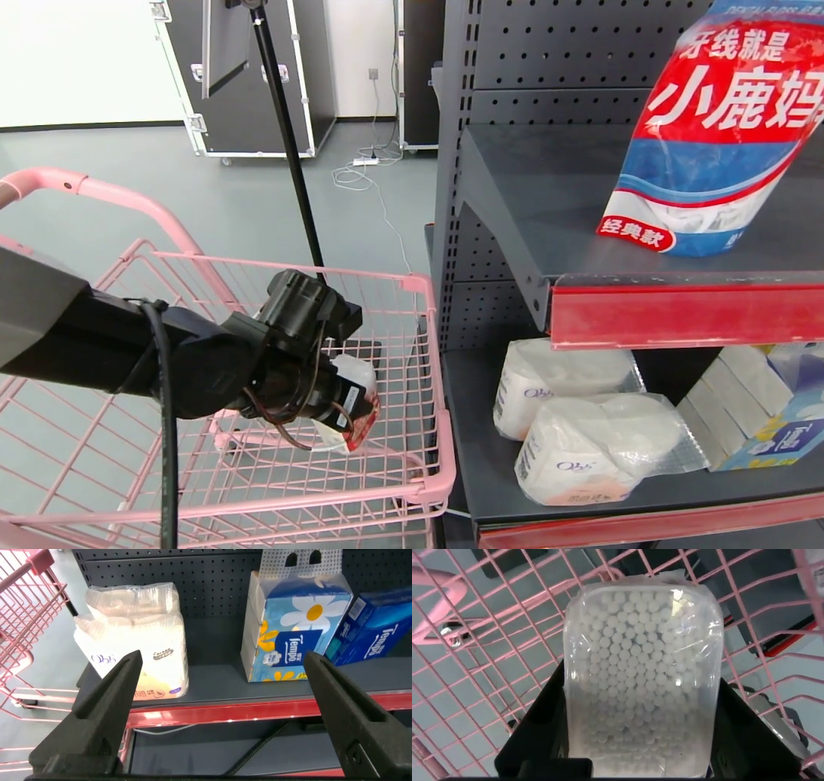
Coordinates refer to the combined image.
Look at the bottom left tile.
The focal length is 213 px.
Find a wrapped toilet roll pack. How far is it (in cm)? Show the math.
Pixel: (139, 633)
Endpoints: (78, 645), (184, 638)
Apparent size = √((184 - 78)² + (645 - 638)²) = 106 px
True size ≈ 15.5 cm
Depth = focal length · true size / apparent size = 213 · 15.5 / 106 = 31.1 cm
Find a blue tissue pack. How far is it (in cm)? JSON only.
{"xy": [296, 633], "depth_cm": 33.0}
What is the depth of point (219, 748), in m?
0.666
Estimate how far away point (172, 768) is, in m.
0.642
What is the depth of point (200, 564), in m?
0.467
